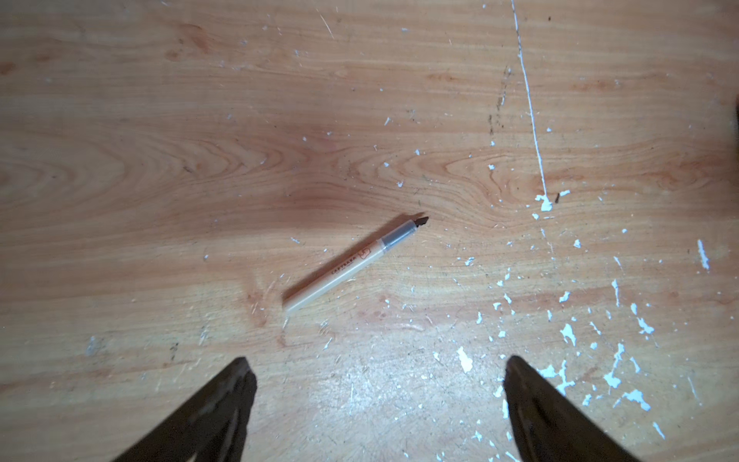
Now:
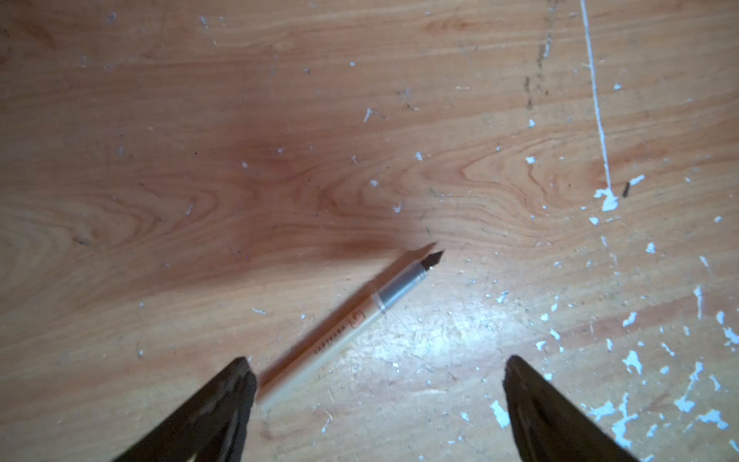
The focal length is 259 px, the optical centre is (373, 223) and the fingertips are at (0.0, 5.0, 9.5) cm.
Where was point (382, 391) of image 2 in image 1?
[374, 321]
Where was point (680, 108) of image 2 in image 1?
[591, 150]
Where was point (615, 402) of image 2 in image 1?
[555, 366]
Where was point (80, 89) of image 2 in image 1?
[215, 78]
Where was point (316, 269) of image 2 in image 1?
[339, 217]
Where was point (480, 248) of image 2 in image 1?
[455, 222]
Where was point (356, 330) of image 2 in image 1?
[364, 261]
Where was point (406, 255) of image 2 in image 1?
[402, 217]
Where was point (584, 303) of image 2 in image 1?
[529, 277]
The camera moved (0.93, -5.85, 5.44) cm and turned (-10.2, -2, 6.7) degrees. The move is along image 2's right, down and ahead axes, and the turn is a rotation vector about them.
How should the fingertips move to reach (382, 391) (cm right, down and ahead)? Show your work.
In image 1: (374, 321)
Lens distortion: small
Without the rotation = (374, 321) rotated by (10.2, 2, -6.7) degrees = (391, 270)
Shift in y = 270 - 391 = -121 px
Pixels from centre = 270 - 223 = 47 px
Depth = (focal length * move down - pixels from centre * move ahead) / shift = (259 * (-5.85) - 47 * 5.44) / (-121) = (-1515.15 - 255.68) / (-121) = -1770.83 / (-121) = 14.6 cm
Right of the camera: about 0.5 cm
Down from the camera: about 8.8 cm
From the fingertips = (right, down, depth) - fingertips = (0.5, 8.8, 14.6) - (0.0, 5.0, 9.5) = (0.5, 3.8, 5.1) cm
Between the fingers? no
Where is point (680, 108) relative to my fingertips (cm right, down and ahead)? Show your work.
In image 1: (591, 150)
Lens distortion: small
Without the rotation = (591, 150) rotated by (10.2, 2, -6.7) degrees = (612, 64)
Shift in x = 612 - 680 = -68 px
Pixels from centre = 612 - 373 = 239 px
Depth = (focal length * move right - pixels from centre * move ahead) / shift = (259 * 0.93 - 239 * 5.44) / (-68) = (240.87 - 1300.16) / (-68) = -1059.29 / (-68) = 15.6 cm
Right of the camera: about 18.5 cm
Down from the camera: about -6.5 cm
From the fingertips = (right, down, depth) - fingertips = (18.5, -6.5, 15.6) - (0.0, 5.0, 9.5) = (18.5, -11.5, 6.1) cm
Between the fingers? no
